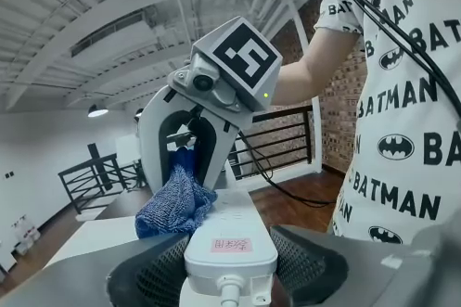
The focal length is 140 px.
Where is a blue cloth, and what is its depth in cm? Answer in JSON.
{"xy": [178, 208], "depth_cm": 9.3}
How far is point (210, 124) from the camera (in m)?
0.140
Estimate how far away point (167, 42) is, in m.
2.515
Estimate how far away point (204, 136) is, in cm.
14.8
